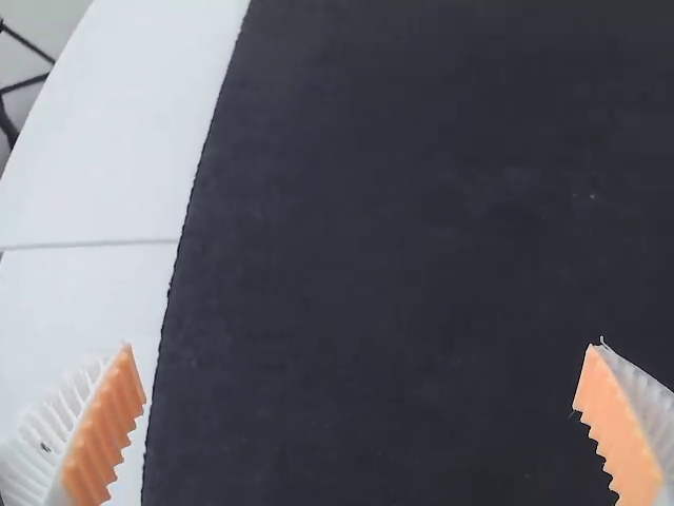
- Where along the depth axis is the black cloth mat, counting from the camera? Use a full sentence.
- As far as I can tell, the black cloth mat is 15.7 inches from the camera.
